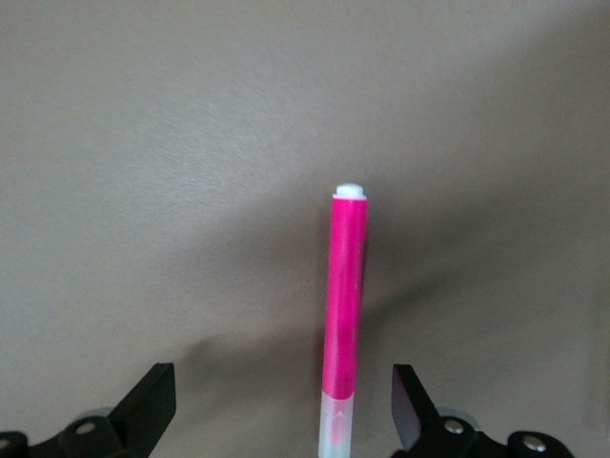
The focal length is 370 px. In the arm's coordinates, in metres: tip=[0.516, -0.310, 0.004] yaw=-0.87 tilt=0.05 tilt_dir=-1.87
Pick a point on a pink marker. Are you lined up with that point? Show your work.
Pink marker: at (343, 297)
Going straight down, the gripper lands at: (285, 366)
Gap right in the image ~ 0.026 m
Gap up in the image ~ 0.036 m
Image right, in the arm's axes = (cos(yaw), sin(yaw)) = (cos(-0.87), sin(-0.87)) = (0.645, -0.764)
Image up, in the arm's axes = (-sin(yaw), cos(yaw)) = (0.764, 0.645)
Move = gap right * image right + gap up * image up = 0.026 * (0.645, -0.764) + 0.036 * (0.764, 0.645) = (0.044, 0.003) m
Target = tip + move = (0.516, -0.310) + (0.044, 0.003) = (0.560, -0.307) m
Distance to move = sqrt(0.044**2 + 0.003**2) = 0.044 m
Lined up (within 0.02 m)? 0.044 >= 0.02, so no
